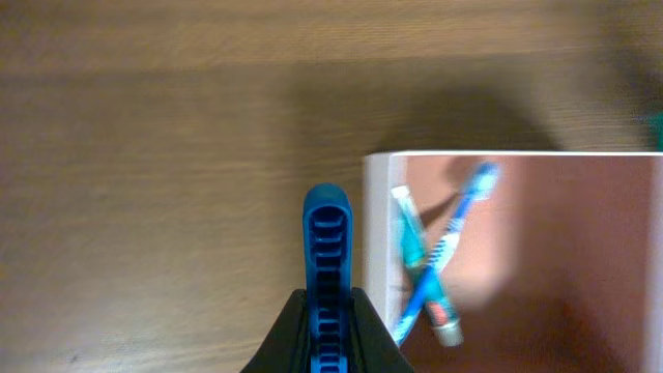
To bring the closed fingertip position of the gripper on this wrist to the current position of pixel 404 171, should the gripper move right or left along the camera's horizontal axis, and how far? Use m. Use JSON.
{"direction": "right", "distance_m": 0.064}

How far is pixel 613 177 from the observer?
258 millimetres

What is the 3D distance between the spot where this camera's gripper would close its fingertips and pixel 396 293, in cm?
22.6

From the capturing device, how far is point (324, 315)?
0.278 ft

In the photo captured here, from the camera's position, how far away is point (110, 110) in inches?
10.93

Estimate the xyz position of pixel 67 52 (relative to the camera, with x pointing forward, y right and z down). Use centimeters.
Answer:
(27.2, -21.7, -11.0)

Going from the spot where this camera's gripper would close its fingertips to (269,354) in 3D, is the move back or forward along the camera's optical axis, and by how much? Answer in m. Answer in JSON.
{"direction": "back", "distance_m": 0.035}

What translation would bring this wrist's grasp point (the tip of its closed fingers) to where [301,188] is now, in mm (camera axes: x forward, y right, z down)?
(198, -26, -33)

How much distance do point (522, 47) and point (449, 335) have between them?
0.876 ft

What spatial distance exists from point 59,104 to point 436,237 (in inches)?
13.42

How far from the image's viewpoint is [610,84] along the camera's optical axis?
30.8 cm

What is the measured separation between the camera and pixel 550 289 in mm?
316

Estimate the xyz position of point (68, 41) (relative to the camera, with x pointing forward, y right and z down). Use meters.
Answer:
(0.272, -0.216, -0.119)

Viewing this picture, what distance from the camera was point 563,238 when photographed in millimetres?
312

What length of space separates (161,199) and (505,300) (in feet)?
1.06

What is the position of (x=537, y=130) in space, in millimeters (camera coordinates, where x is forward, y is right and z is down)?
(306, 187, -52)

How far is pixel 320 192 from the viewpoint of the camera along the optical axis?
0.07 meters

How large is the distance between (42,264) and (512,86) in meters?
0.44

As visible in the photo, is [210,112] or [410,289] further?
[410,289]

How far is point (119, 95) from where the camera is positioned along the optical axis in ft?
0.91

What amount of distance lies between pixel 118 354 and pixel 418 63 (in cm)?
36.6

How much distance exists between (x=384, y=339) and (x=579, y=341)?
331mm

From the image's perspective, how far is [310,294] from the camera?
83mm

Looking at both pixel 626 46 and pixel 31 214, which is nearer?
pixel 31 214
